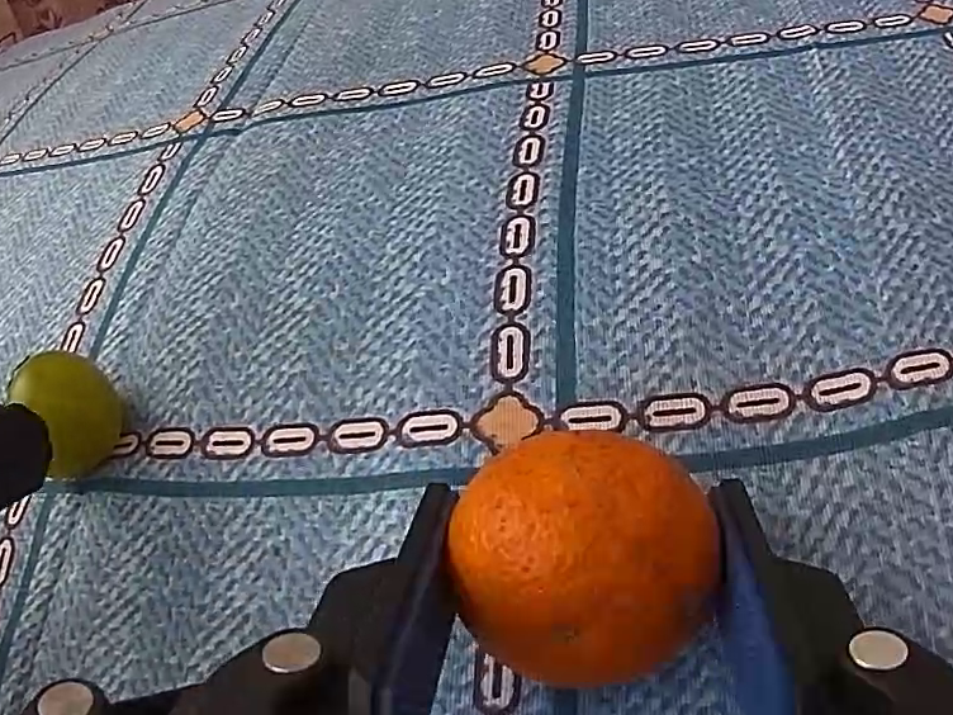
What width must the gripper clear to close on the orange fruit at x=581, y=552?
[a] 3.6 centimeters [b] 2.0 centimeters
a
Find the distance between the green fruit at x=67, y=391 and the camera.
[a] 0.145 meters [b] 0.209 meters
a
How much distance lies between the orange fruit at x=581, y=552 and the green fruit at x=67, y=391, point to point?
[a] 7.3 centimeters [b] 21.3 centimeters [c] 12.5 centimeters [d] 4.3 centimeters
c
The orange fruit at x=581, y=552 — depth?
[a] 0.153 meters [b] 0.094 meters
b
